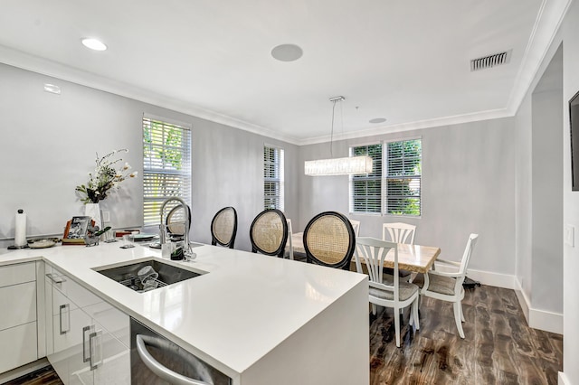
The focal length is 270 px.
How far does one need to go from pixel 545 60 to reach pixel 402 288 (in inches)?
93.4

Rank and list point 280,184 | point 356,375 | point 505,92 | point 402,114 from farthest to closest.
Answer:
point 280,184 > point 402,114 > point 505,92 > point 356,375

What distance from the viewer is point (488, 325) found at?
9.04 feet

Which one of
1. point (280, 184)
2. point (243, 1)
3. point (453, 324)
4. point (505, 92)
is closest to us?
point (243, 1)

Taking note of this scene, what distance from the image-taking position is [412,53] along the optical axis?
2348 millimetres

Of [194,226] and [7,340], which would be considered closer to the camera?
[7,340]

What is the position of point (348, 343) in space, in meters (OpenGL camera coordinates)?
(0.26, -0.66, -1.16)

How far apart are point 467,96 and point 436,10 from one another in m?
2.02

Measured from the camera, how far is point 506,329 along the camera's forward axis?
105 inches

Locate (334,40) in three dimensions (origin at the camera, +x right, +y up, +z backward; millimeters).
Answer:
(362, 1231, -2152)

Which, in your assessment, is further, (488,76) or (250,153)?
(250,153)

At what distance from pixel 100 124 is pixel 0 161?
0.89 m

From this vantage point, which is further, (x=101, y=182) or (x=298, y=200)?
(x=298, y=200)

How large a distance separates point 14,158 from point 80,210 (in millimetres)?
678

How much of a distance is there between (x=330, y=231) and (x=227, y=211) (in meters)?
1.22

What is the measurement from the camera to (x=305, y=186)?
19.6ft

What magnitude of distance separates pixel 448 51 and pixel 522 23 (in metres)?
0.49

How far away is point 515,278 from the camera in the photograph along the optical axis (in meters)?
3.80

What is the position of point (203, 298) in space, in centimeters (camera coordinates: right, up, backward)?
(-35, -44, -109)

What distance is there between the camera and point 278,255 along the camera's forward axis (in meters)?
2.18

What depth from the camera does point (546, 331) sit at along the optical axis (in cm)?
263

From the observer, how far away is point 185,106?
368cm

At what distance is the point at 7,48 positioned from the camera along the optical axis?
2.28 m
